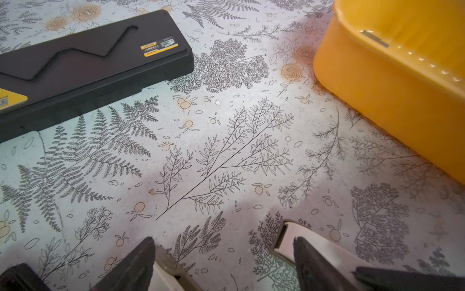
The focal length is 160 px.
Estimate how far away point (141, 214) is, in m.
0.141
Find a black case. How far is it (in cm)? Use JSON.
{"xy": [75, 73], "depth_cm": 16.6}
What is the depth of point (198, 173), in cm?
15.6
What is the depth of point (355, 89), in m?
0.169
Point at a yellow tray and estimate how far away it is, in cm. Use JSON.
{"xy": [390, 62], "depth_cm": 13.3}
